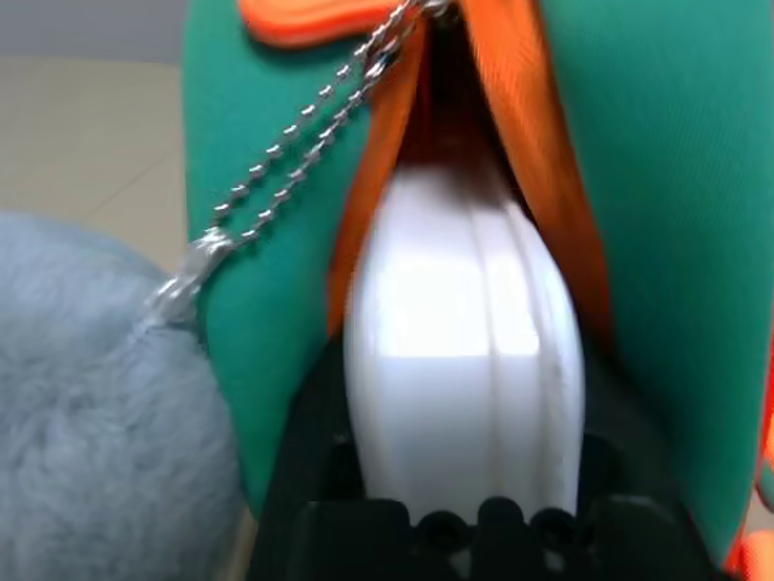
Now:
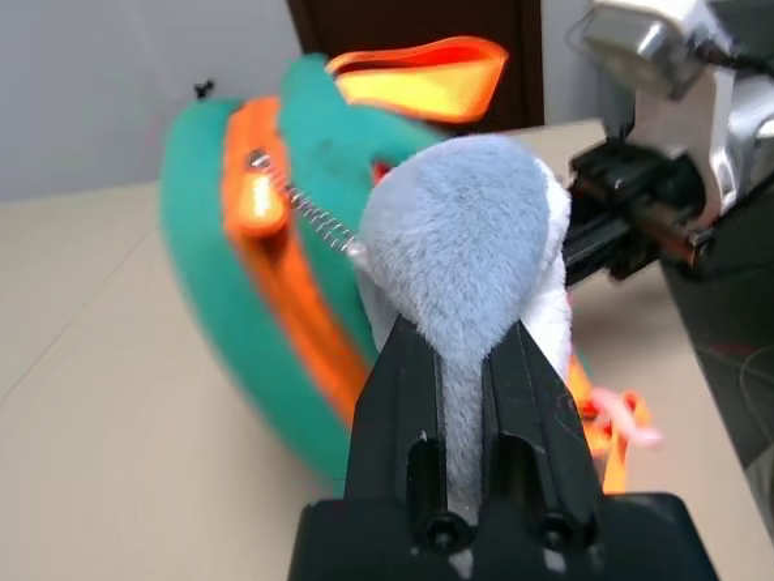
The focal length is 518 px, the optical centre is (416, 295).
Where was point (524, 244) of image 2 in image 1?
moved
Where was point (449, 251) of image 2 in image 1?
moved
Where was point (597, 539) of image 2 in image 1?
on the gripper
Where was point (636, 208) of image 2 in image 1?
out of view
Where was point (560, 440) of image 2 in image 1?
on the gripper
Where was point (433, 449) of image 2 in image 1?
on the gripper
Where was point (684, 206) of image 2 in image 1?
out of view
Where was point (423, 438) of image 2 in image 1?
on the gripper
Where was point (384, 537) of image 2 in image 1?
on the gripper
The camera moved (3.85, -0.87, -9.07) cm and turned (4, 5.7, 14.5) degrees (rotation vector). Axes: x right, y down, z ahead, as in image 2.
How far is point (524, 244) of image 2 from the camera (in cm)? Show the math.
In image 1: it moved, so can't triangulate
Depth by eye ≈ 11.7 cm
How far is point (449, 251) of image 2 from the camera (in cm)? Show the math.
In image 1: it moved, so can't triangulate
Depth by eye ≈ 11.4 cm
